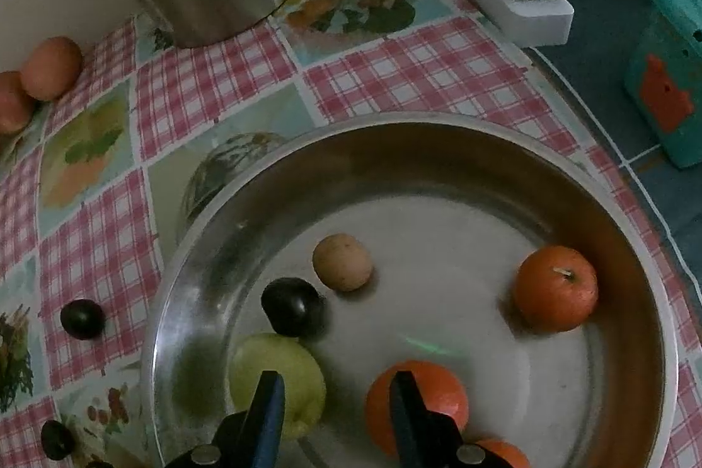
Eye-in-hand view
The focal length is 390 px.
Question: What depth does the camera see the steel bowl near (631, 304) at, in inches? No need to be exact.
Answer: 5 inches

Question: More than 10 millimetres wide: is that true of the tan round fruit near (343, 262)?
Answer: Yes

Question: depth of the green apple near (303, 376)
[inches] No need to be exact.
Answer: 6 inches

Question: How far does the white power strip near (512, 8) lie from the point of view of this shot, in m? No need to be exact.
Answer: 0.17 metres

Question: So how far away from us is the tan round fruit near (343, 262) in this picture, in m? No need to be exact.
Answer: 0.16 metres

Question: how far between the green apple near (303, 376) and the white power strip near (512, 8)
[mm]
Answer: 238 millimetres

